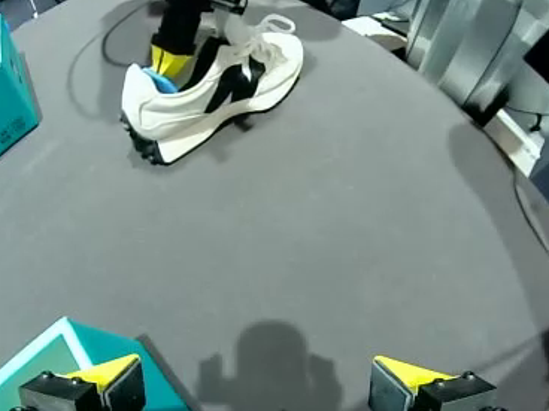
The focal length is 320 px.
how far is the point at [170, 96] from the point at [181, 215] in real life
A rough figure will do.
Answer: 13 centimetres.
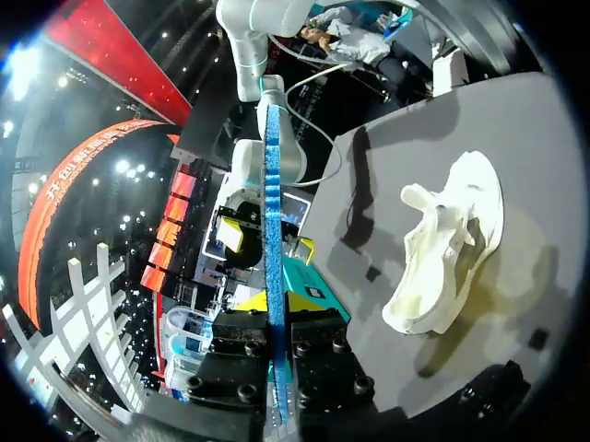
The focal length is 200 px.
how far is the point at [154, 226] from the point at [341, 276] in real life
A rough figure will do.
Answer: 633 centimetres.
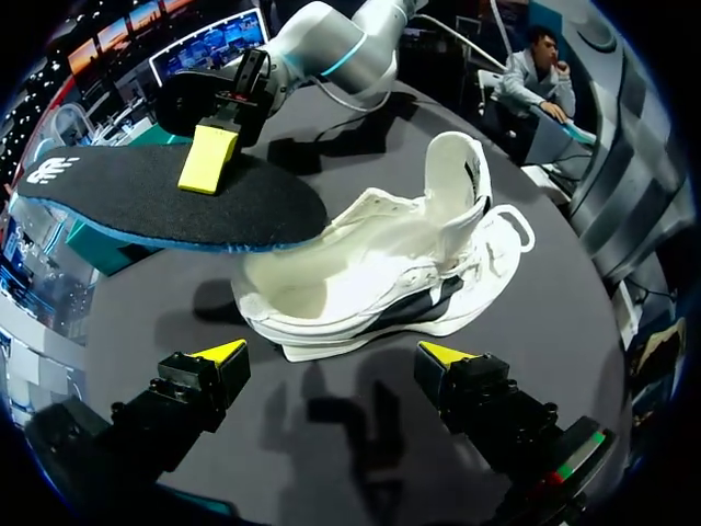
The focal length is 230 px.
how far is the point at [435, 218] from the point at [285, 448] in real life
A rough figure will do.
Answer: 25 centimetres.
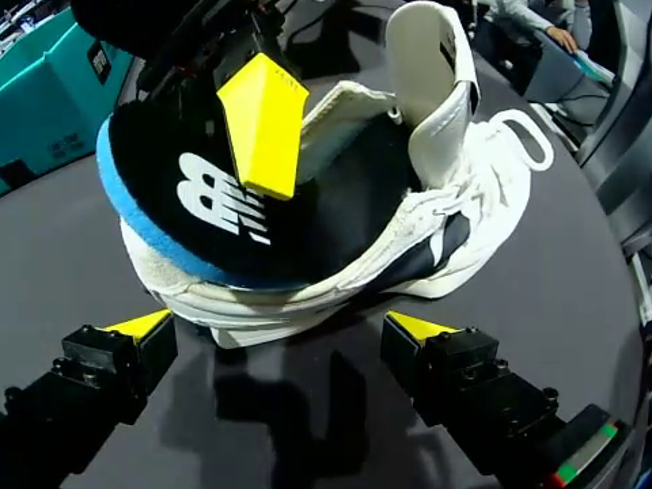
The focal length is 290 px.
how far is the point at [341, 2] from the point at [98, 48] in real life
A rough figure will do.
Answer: 49 centimetres.
